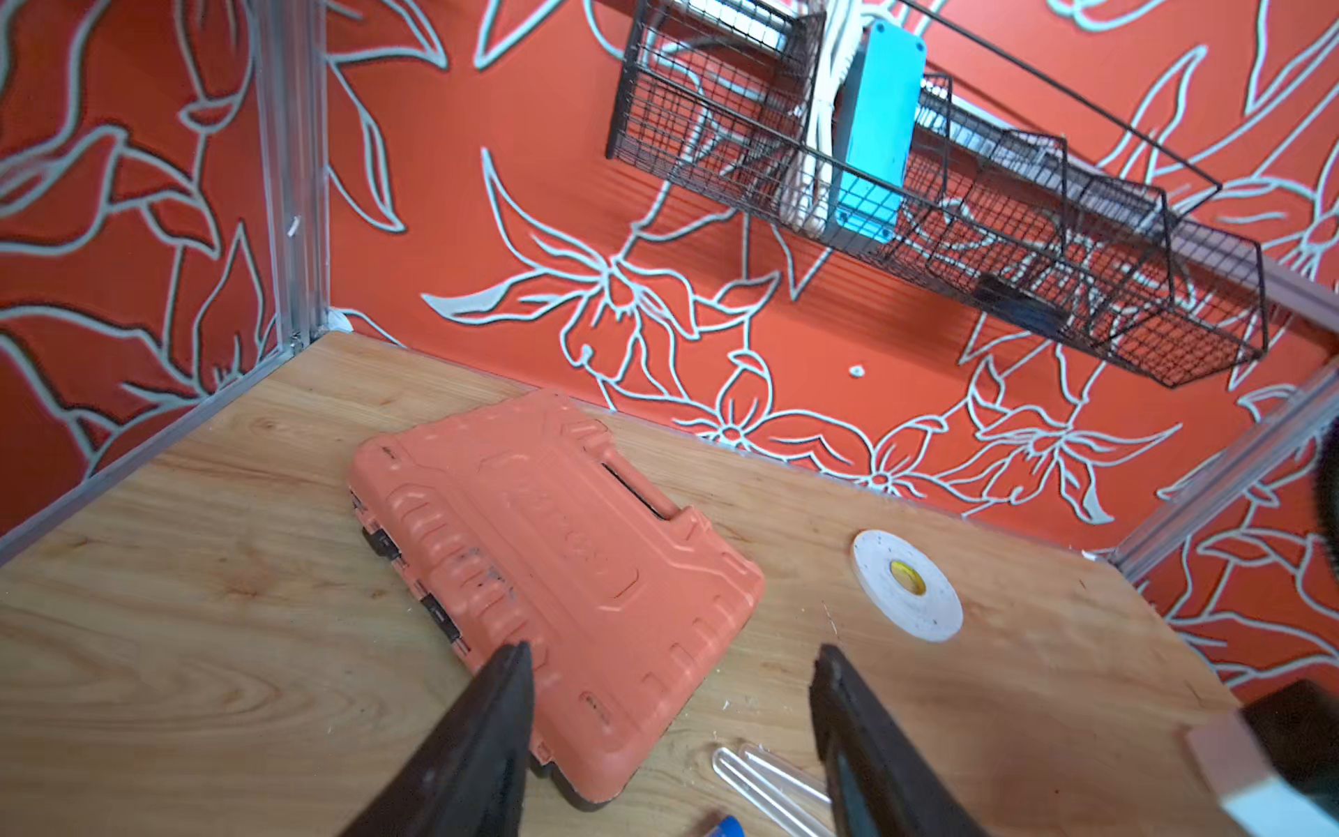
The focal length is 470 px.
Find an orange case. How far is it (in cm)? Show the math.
Pixel: (555, 553)
Endpoints: (403, 432), (686, 701)
Size in pixels = √((686 − 403)² + (701 − 432)²) = 390 px
Physical size ≈ 26.1 cm
Depth = focal length × physical size ÷ size in pixels = 470 × 26.1 ÷ 390 = 31.5 cm
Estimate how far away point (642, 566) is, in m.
0.331
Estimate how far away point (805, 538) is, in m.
0.513
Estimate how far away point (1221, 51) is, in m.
0.428
